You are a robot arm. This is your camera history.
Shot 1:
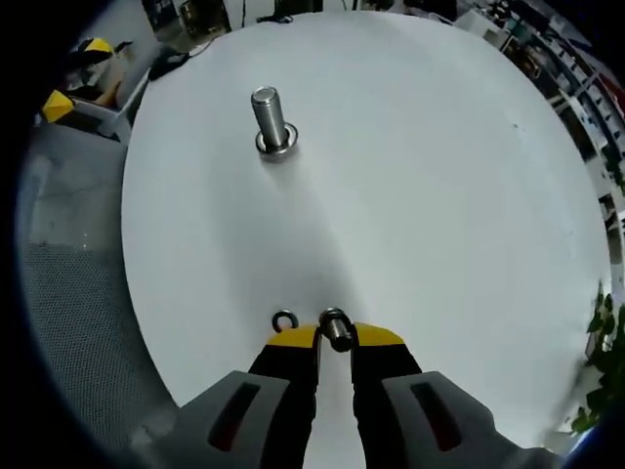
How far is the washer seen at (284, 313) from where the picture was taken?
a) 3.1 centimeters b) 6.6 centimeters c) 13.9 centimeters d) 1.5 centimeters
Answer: c) 13.9 centimeters
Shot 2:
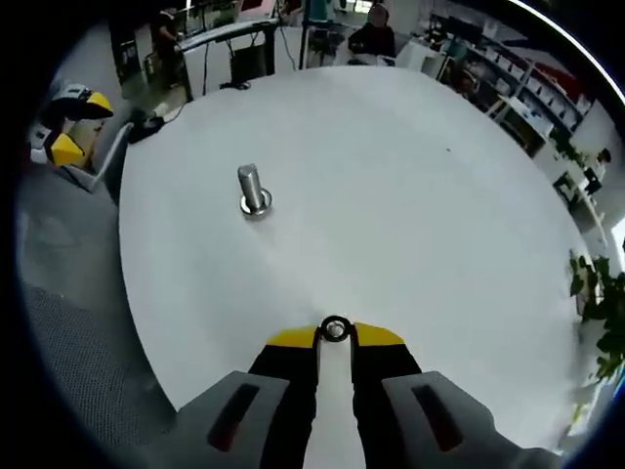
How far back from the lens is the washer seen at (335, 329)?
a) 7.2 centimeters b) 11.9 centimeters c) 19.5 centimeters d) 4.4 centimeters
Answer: b) 11.9 centimeters
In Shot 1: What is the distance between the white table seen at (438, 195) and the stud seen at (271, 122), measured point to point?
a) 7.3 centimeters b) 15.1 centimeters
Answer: b) 15.1 centimeters
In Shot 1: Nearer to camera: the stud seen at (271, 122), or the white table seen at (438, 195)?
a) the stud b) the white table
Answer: a) the stud
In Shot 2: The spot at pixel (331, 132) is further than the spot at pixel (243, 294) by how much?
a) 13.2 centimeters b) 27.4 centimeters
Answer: a) 13.2 centimeters
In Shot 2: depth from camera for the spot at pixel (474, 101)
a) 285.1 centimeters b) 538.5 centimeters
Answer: a) 285.1 centimeters
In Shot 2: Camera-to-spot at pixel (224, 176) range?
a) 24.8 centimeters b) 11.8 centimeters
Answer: a) 24.8 centimeters
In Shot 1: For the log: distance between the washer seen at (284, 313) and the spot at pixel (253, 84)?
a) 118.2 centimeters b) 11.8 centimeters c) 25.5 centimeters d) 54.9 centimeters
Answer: c) 25.5 centimeters
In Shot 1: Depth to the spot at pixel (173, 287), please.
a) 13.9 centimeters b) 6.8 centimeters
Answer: a) 13.9 centimeters
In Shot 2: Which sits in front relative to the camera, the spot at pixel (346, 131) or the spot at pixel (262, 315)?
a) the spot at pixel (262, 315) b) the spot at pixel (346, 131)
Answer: a) the spot at pixel (262, 315)
